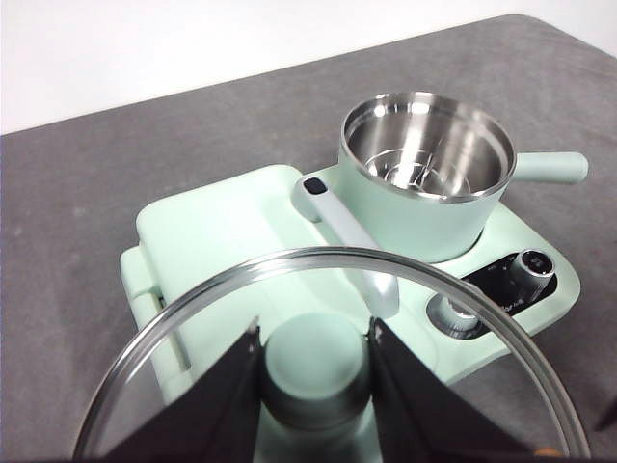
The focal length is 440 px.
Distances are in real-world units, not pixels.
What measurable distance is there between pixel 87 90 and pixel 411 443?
67.4cm

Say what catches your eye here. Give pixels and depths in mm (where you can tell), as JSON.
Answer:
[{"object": "glass lid", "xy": [462, 309]}, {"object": "steamer", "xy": [429, 159], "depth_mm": 466}]

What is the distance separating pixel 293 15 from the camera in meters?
0.703

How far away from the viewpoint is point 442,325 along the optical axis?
1.184ft

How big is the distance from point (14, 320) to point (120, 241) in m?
0.121

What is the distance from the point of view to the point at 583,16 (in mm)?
1105

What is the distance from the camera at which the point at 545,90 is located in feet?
2.431

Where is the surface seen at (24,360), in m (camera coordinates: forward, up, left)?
(0.386, -0.113, 0.256)

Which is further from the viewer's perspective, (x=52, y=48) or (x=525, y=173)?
(x=52, y=48)

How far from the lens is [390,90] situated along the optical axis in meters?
0.720

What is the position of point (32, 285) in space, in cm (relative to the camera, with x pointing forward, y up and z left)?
(43.7, -5.4, 28.2)

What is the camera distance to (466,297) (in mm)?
179

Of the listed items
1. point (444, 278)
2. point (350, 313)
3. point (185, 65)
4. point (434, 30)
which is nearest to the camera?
point (444, 278)

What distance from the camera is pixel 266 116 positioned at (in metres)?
0.655

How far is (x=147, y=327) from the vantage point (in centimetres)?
17.0

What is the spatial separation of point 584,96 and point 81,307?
31.38 inches

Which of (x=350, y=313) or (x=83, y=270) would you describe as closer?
(x=350, y=313)

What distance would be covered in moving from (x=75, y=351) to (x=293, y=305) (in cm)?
21.2
